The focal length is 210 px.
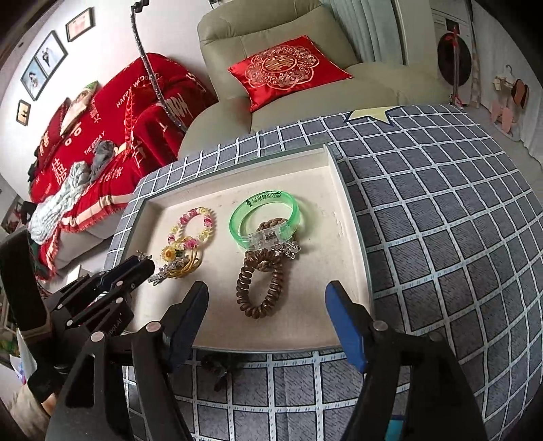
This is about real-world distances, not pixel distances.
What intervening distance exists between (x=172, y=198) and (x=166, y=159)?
1.977ft

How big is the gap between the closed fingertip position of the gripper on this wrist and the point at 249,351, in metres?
0.050

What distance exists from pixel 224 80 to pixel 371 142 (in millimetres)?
943

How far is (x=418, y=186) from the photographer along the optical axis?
19.0cm

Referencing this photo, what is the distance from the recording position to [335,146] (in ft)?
0.880

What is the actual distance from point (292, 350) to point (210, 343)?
0.093 metres

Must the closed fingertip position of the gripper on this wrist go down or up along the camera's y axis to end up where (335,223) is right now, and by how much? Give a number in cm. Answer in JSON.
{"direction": "up", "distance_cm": 4.5}

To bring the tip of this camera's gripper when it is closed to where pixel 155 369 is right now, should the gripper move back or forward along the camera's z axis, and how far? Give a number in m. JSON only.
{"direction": "back", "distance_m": 0.077}

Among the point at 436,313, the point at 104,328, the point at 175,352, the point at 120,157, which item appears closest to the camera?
the point at 175,352

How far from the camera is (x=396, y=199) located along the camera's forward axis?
0.193m

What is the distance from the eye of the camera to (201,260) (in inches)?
9.10

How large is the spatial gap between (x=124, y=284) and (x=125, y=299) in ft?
0.053

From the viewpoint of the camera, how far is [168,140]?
724 millimetres

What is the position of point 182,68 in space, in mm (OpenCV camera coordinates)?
(-572, -1117, 1020)

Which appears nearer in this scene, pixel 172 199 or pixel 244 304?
pixel 244 304

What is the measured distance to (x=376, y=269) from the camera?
16.5 centimetres

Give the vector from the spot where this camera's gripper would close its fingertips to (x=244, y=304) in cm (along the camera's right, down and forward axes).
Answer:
(-2.0, 2.8, 4.8)

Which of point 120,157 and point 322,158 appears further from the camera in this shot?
point 120,157

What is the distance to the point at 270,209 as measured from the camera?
0.784 feet

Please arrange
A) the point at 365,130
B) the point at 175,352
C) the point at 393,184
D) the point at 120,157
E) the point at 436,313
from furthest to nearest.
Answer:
the point at 120,157 > the point at 365,130 > the point at 393,184 > the point at 436,313 > the point at 175,352

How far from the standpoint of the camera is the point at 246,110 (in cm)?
70.8

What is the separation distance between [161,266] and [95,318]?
0.145 meters

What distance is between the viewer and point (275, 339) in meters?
0.161

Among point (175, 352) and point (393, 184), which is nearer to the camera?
point (175, 352)

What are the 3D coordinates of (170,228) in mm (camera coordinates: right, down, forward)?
(-141, -5, 287)

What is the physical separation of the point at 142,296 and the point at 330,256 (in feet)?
0.784

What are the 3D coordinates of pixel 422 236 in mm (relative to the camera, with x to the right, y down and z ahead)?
(152, 4, 162)
